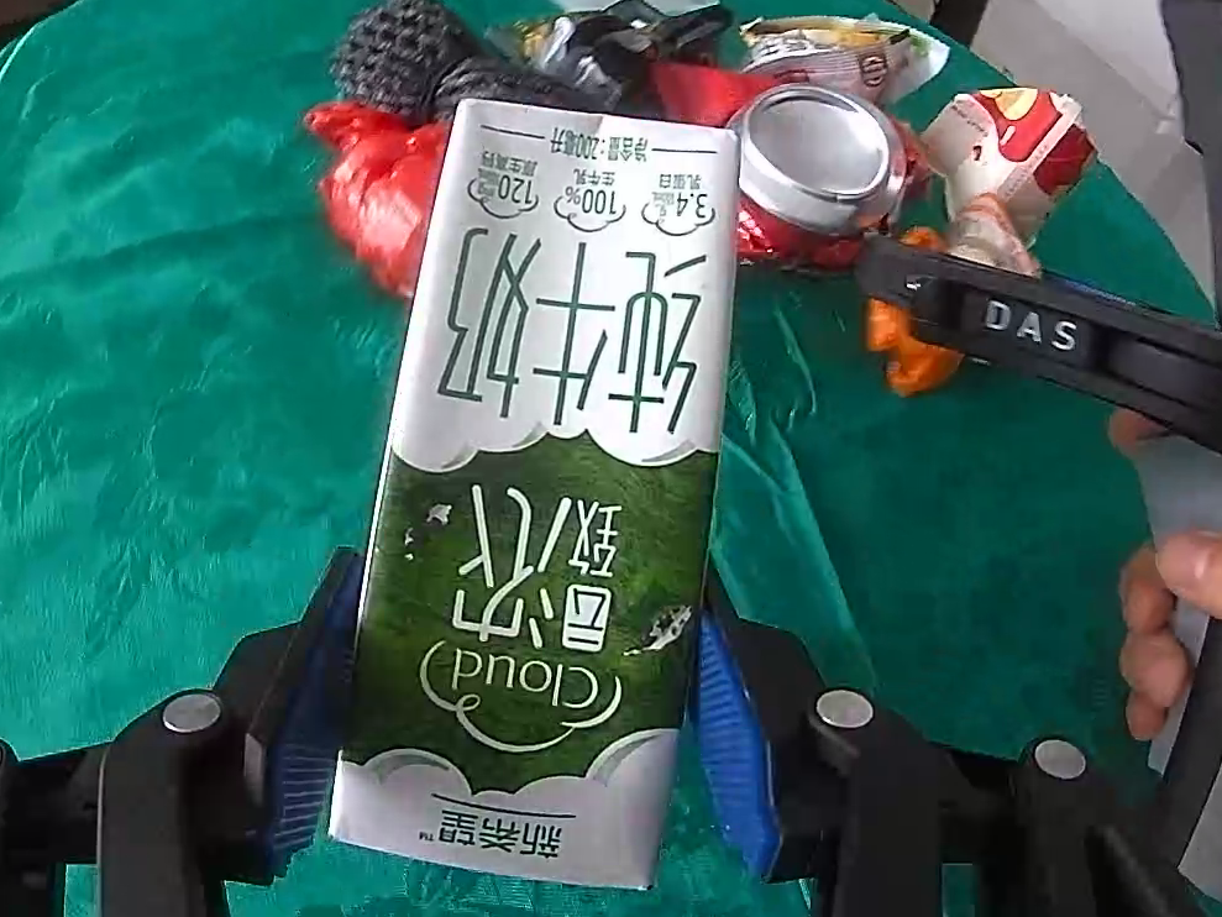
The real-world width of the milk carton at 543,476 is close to 4.6 centimetres.
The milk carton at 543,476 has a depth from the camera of 10.3 centimetres.
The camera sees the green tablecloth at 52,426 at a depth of 18.5 centimetres.
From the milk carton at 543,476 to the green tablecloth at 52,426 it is 15.8 centimetres.
